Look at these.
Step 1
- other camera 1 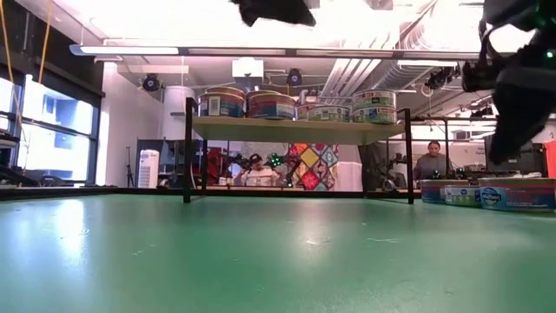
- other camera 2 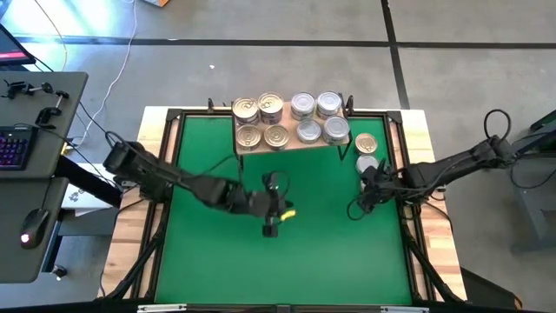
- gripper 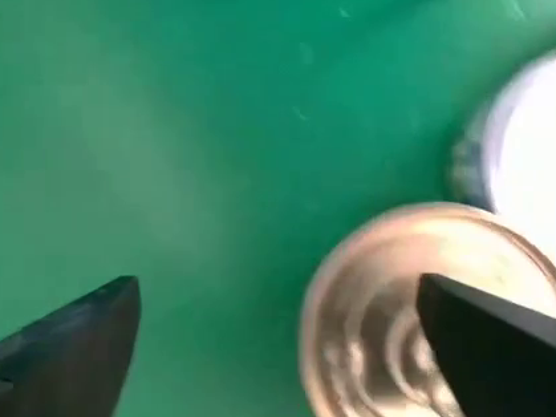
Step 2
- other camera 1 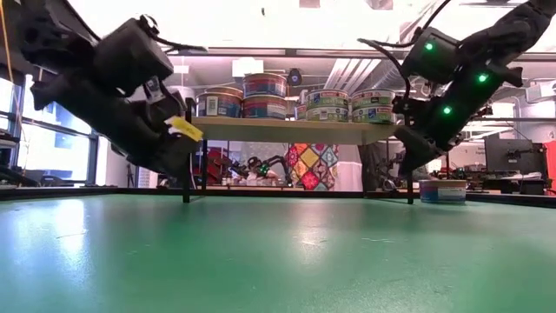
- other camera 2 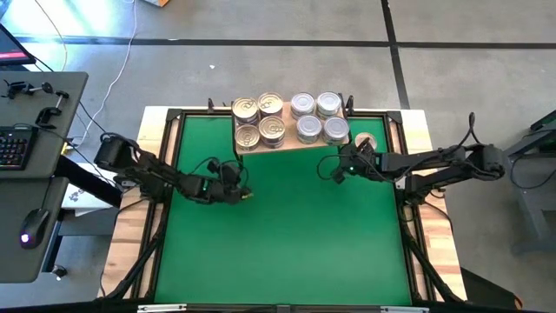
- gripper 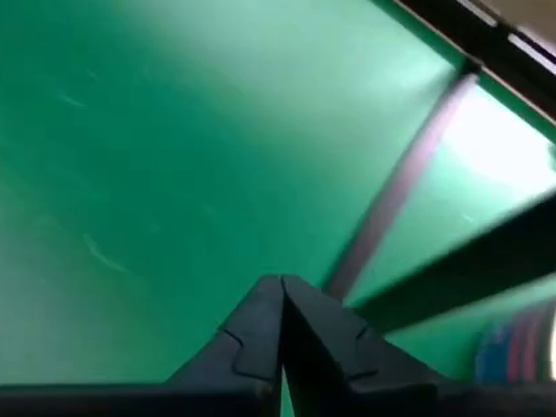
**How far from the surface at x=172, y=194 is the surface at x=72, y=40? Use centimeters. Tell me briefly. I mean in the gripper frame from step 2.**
Somewhere around 9.3 cm.

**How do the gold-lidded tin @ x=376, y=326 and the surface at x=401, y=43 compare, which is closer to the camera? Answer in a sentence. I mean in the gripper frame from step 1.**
The gold-lidded tin @ x=376, y=326 is nearer.

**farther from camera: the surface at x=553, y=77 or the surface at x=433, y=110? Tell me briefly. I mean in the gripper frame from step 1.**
The surface at x=433, y=110, by depth.

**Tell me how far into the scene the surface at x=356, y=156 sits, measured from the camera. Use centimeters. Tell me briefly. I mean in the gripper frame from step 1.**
18.7 cm or so.

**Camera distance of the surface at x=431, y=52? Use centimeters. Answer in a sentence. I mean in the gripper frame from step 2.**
I'd estimate 25.9 cm.

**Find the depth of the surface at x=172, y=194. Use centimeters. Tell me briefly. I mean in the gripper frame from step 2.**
Maybe 17.7 cm.

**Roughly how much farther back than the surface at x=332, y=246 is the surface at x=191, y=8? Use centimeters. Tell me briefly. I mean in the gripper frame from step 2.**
By about 3.9 cm.

